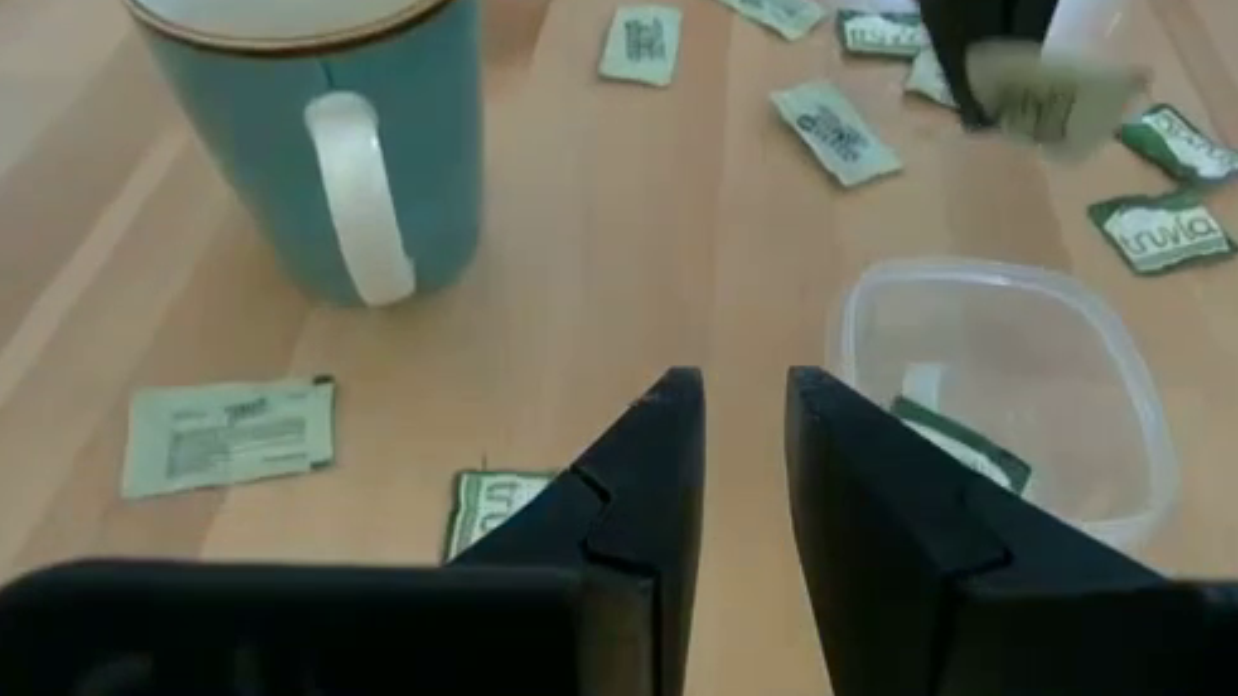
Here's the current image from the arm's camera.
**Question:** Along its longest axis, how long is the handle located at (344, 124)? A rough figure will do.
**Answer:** about 6cm

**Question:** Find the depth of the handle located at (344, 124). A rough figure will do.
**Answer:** about 20cm

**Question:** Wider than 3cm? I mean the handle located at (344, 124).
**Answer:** no

